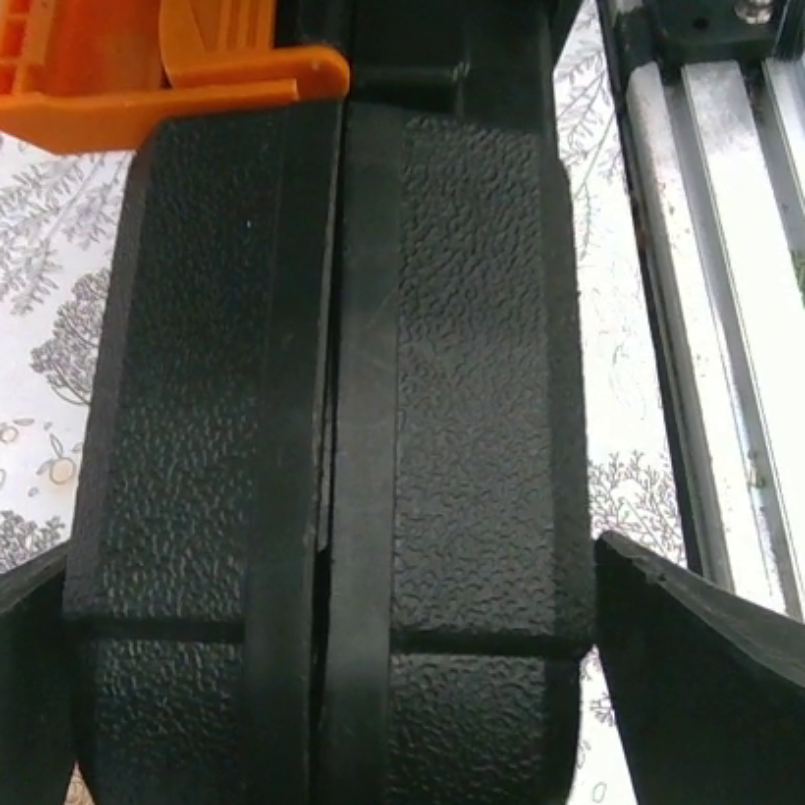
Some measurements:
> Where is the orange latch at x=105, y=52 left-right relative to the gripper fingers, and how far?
Should be 3.9 centimetres to the left.
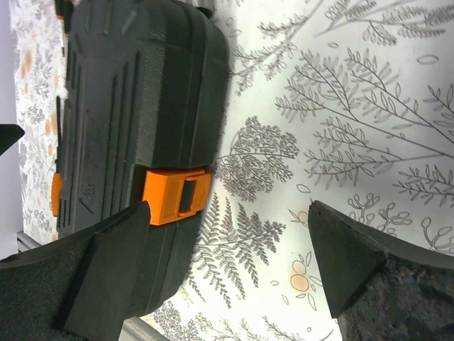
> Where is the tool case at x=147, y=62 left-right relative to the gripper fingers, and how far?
Should be 4.7 centimetres to the left.
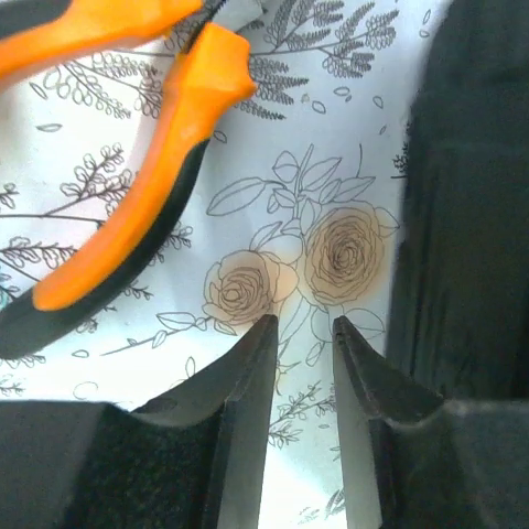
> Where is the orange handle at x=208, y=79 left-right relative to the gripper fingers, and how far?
Should be 2.0 centimetres to the left.
